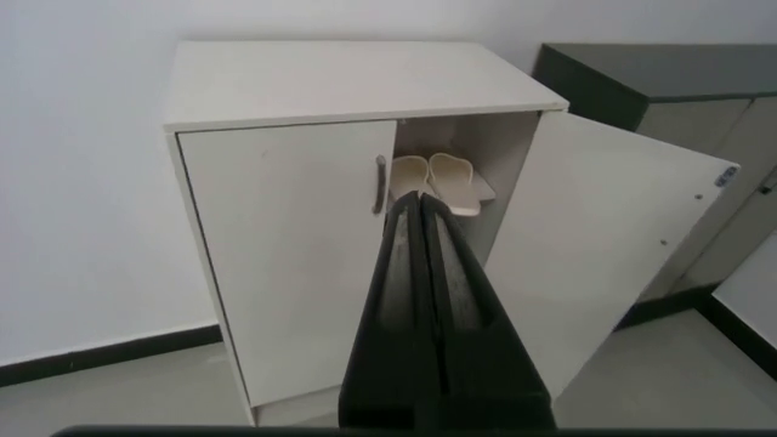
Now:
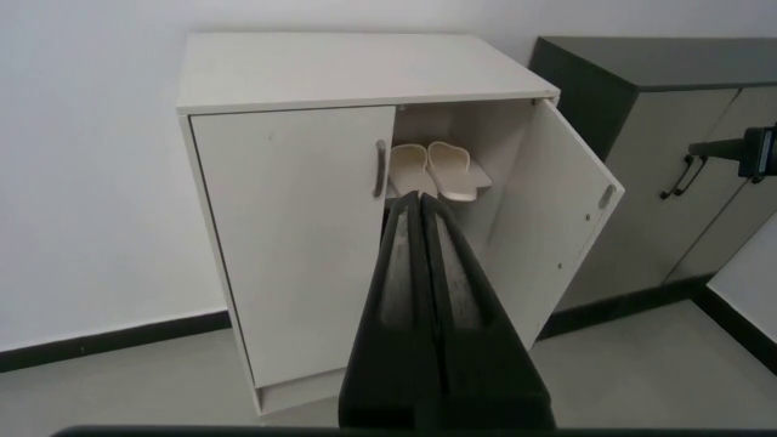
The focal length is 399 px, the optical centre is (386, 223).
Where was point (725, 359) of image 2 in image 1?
[731, 371]
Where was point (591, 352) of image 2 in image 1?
[595, 364]
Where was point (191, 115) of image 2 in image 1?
[178, 133]
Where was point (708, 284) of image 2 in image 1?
[713, 294]
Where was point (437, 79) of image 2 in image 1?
[440, 90]
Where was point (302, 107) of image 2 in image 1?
[298, 122]
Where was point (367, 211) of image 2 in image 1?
[366, 228]
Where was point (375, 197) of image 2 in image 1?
[375, 214]
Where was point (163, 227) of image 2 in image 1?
[154, 240]
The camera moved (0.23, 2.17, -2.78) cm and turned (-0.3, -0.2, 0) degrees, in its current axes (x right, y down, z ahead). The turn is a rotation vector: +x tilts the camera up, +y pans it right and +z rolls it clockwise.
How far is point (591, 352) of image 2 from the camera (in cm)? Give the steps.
Match in image 1: (595, 364)
Lens distortion: small
Corrected for the turn = (595, 364) rotated by (0.3, 0.2, 0) degrees = (596, 362)
Disparity in y = 362 - 352 = 10 px
Pixels from centre = 362 - 223 = 139 px
Depth = (focal length * move down - pixels from centre * move ahead) / disparity = (399 * 2.17 - 139 * (-2.78)) / 10 = (865.83 - (-386.42)) / 10 = 1252.25 / 10 = 125.2 cm
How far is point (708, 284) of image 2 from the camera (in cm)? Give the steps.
Match in image 1: (713, 294)
Lens distortion: small
Corrected for the turn = (713, 294) rotated by (0.3, 0.2, 0) degrees = (715, 292)
Disparity in y = 292 - 284 = 8 px, too small to triangulate
Depth by eye ~ 145.2 cm
